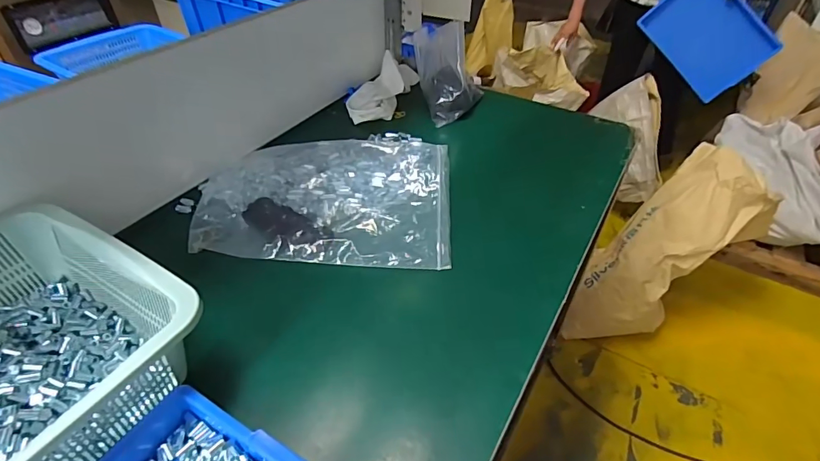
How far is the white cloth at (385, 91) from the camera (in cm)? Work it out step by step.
Edge pixels: (404, 64), (356, 124)
Physical span ≈ 17.6 cm
Span in the image = √((404 − 356)² + (124 − 64)²) = 77 px
Focal length ≈ 440 px
Distance = focal length × physical span ÷ span in the image = 440 × 17.6 ÷ 77 = 100.6 cm
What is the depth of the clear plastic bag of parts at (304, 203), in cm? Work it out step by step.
Edge pixels: (196, 206), (450, 206)
Physical span ≈ 41.8 cm
Span in the image = 450 − 196 = 254 px
Distance = focal length × physical span ÷ span in the image = 440 × 41.8 ÷ 254 = 72.4 cm
